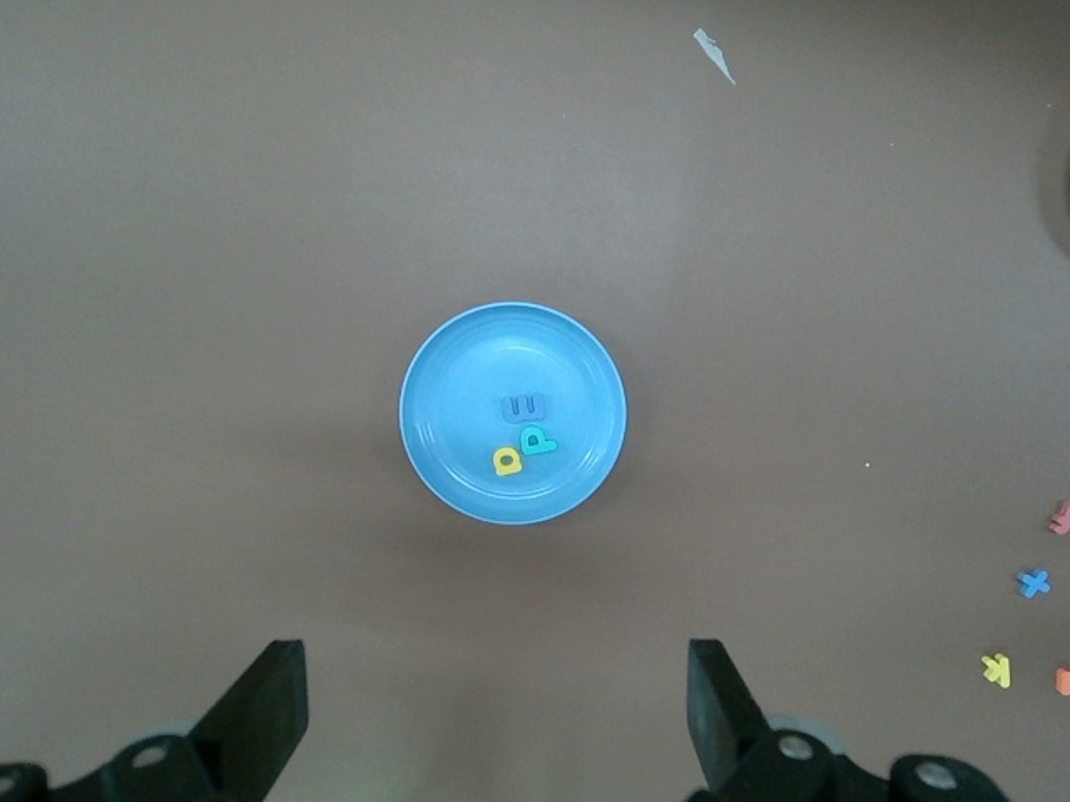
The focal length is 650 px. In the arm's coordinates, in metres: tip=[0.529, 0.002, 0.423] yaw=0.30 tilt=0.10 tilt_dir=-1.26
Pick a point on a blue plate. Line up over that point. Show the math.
Blue plate: at (514, 408)
Where the gripper would land: (528, 389)
Offset right in the image ≈ -0.014 m
Offset up in the image ≈ -0.017 m
Image right, in the arm's axes = (cos(yaw), sin(yaw)) = (cos(0.30), sin(0.30)) = (0.955, 0.296)
Image up, in the arm's axes = (-sin(yaw), cos(yaw)) = (-0.296, 0.955)
Move = offset right * image right + offset up * image up = -0.014 * (0.955, 0.296) + (-0.017) * (-0.296, 0.955) = (-0.008, -0.020) m
New position = tip + move = (0.529, 0.002) + (-0.008, -0.020) = (0.521, -0.018) m
Length of the move = sqrt((-0.008)^2 + (-0.020)^2) = 0.022 m
Lined up already (within 0.02 m)? 0.022 >= 0.02, so no
